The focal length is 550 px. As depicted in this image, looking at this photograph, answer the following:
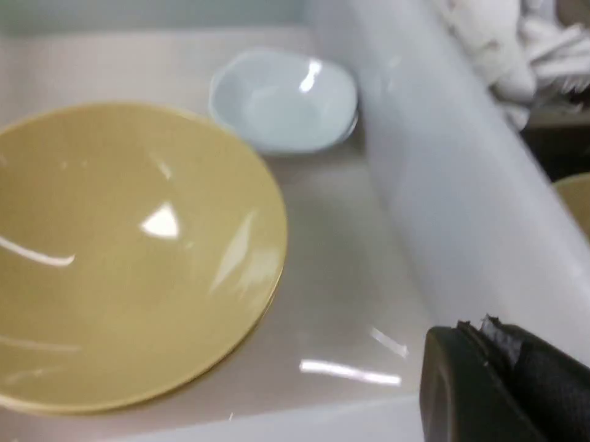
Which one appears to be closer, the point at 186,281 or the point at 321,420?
the point at 321,420

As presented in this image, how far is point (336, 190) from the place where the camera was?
1.555 feet

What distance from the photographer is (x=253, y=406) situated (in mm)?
367

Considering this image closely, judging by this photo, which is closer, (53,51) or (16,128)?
(16,128)

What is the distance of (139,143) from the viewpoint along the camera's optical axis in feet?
1.249

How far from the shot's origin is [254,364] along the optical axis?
0.382 m

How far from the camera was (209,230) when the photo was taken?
0.369 m

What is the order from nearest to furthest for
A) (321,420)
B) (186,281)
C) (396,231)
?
(321,420), (186,281), (396,231)

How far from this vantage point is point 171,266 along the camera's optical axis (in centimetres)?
37.1

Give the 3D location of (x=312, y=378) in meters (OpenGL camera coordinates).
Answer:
(0.012, -0.108, -0.381)

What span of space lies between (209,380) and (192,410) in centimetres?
2.3

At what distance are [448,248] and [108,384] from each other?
0.237 meters

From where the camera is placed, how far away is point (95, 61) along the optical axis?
21.26 inches

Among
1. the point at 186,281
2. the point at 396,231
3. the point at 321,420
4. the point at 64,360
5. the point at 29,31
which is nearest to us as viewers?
the point at 321,420

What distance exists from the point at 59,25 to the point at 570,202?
495mm

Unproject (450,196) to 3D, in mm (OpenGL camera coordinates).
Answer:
(104, 16, -376)

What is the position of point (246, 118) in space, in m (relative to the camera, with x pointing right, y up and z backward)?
(-0.043, 0.091, -0.488)

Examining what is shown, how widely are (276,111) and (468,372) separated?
432mm

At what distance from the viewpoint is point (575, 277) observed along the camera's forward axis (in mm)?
284

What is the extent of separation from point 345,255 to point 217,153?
13.6cm

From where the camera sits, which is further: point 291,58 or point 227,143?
point 291,58

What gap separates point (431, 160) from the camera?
0.395 meters

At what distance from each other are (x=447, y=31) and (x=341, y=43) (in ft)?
0.491
